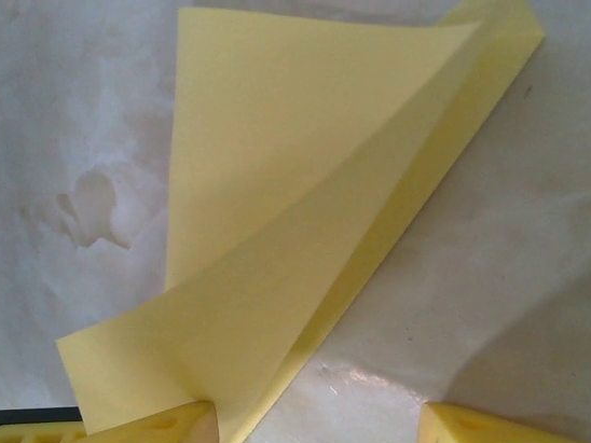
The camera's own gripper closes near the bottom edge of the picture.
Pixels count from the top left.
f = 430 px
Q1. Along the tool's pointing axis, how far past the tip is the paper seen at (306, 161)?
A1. Roughly 2.4 cm ahead of the tips.

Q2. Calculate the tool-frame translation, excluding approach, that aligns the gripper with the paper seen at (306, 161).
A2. Go 0.3 cm to the left and 5.2 cm up.

